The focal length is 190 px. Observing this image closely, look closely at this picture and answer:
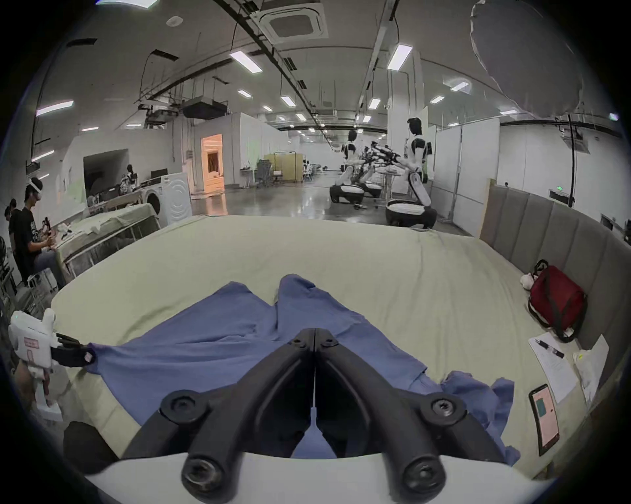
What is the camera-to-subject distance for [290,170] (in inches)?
281.11

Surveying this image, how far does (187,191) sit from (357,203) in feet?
10.164

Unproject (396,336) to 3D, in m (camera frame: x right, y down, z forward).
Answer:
(0.156, 0.163, 0.317)

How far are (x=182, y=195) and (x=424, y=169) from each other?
3547mm

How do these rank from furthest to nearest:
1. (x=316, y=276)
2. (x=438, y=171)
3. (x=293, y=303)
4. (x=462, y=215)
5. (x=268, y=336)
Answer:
1. (x=438, y=171)
2. (x=462, y=215)
3. (x=316, y=276)
4. (x=293, y=303)
5. (x=268, y=336)

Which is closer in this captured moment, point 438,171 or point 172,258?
point 172,258

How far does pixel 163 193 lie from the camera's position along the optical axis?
1.918 meters

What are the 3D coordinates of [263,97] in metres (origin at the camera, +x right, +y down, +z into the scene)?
(-2.147, -6.379, 5.742)

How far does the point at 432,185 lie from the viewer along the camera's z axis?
132.70 inches

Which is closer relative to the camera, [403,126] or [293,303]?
[293,303]

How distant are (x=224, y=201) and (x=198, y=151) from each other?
4.025 metres

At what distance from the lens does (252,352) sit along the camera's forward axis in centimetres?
28.0

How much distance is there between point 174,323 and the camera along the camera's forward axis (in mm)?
308

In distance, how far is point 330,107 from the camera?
21.546ft

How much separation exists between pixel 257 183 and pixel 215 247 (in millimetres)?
6627

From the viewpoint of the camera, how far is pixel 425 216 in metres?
2.124

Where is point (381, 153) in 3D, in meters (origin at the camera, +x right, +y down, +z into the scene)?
(0.909, -1.365, 2.246)

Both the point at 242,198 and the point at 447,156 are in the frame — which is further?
the point at 242,198

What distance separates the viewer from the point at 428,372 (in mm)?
235

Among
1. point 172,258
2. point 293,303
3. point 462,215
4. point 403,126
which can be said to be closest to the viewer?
point 293,303

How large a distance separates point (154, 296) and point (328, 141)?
791.6cm

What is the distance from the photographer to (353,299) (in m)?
0.426

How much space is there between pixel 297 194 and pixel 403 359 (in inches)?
206.44
